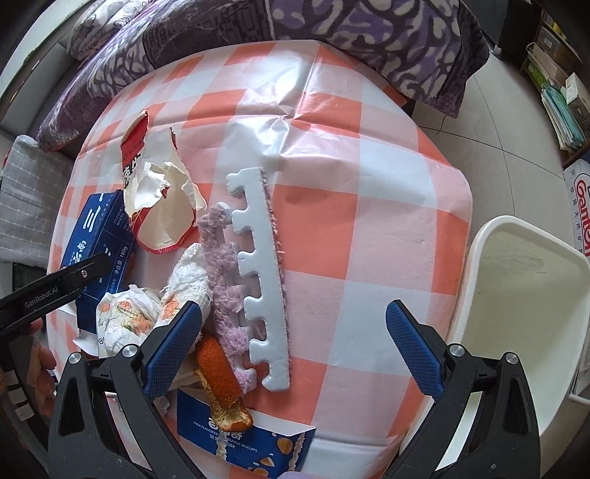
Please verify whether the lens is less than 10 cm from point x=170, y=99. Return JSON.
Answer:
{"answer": false}
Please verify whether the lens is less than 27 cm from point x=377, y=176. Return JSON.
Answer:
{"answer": true}
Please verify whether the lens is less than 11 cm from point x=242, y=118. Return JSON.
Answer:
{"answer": false}
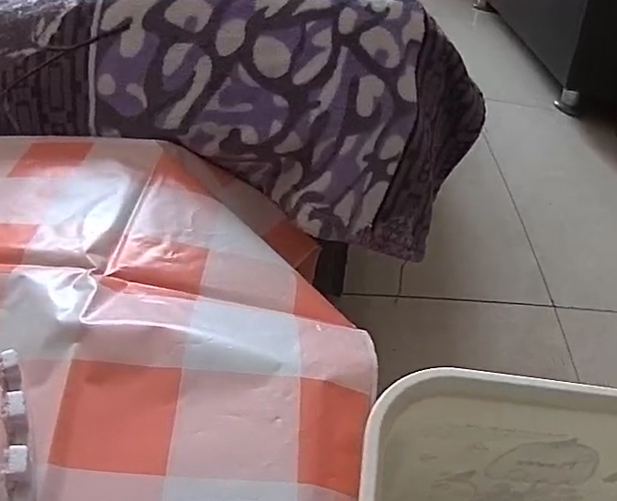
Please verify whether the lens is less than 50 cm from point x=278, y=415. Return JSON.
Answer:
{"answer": true}
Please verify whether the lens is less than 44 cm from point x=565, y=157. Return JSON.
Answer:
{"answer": false}
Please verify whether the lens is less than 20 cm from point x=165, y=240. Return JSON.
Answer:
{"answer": false}
